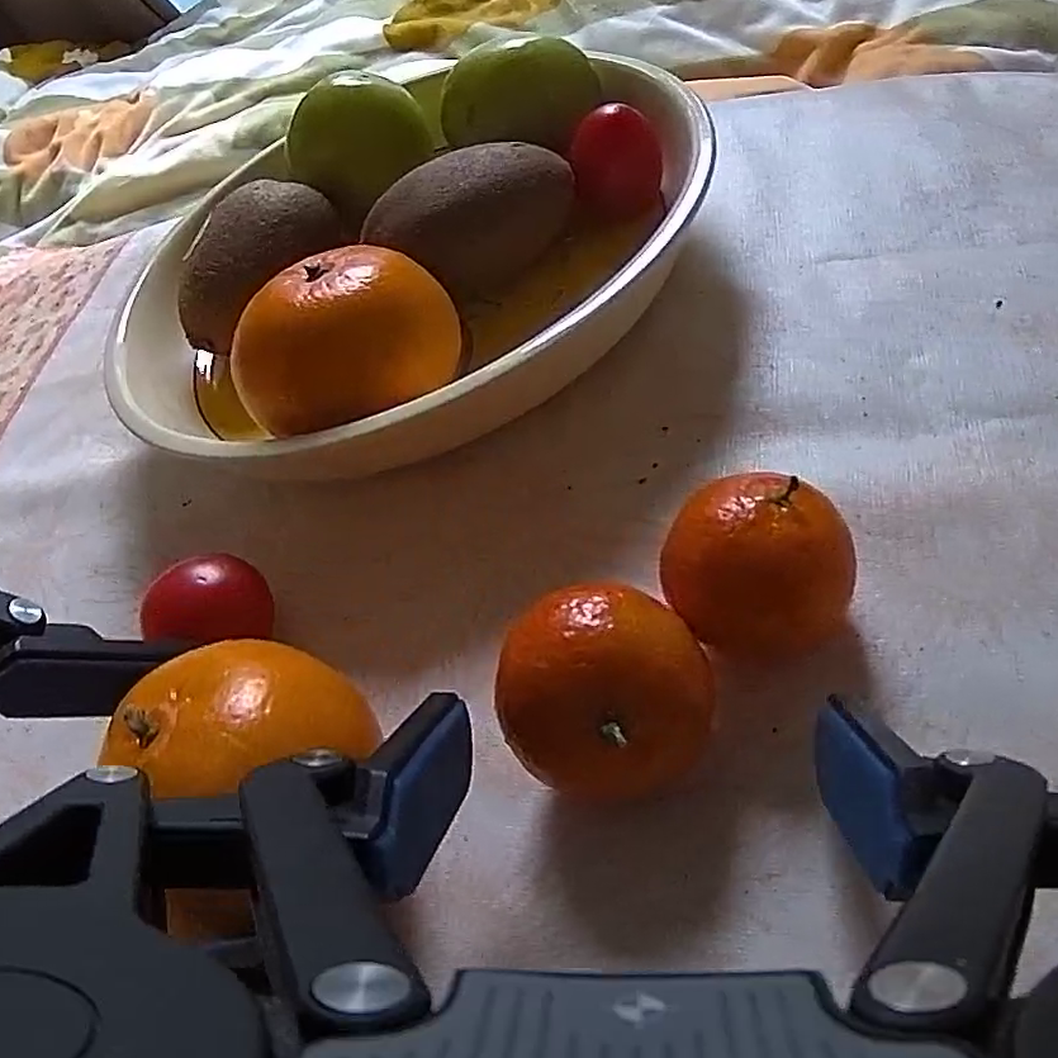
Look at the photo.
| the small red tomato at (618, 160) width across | 2.7 cm |
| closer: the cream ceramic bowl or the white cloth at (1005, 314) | the white cloth |
